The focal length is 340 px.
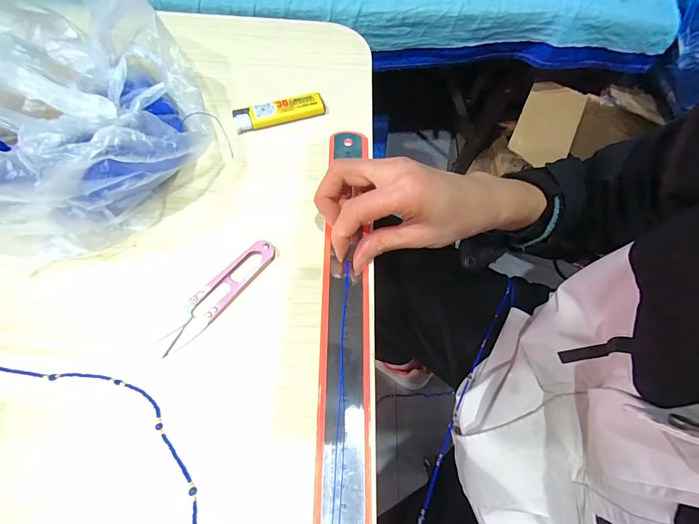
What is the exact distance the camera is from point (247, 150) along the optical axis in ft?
0.99

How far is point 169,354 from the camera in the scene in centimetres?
23.2

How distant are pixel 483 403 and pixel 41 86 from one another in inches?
17.19

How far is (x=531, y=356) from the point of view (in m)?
0.33

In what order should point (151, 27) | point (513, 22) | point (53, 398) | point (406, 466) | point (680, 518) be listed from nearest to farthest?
point (680, 518) < point (53, 398) < point (151, 27) < point (513, 22) < point (406, 466)

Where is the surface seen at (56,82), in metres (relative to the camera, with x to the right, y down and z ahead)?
(-0.203, -0.124, 0.236)

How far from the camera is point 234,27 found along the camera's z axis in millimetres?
359

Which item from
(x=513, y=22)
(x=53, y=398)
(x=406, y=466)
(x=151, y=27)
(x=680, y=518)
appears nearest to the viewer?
(x=680, y=518)

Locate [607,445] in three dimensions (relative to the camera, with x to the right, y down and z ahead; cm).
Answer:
(17.7, 12.6, 23.5)

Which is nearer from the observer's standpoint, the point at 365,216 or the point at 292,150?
the point at 365,216

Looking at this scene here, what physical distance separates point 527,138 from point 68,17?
1.839 feet

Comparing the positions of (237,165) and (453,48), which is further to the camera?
(453,48)

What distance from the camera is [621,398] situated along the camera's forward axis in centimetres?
22.4

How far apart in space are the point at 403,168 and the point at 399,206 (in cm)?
3.0

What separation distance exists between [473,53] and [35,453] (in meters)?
0.65

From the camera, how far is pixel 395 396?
0.70 metres

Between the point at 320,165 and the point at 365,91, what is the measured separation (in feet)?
0.33

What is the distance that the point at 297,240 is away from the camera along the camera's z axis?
0.27 metres

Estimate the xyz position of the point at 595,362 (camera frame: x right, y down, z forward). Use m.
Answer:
(0.212, 0.087, 0.295)

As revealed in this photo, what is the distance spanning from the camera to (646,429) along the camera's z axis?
0.21 m

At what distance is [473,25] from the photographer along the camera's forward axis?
0.47m

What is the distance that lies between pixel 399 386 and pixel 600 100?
628 millimetres

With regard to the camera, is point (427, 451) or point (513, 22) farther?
point (427, 451)
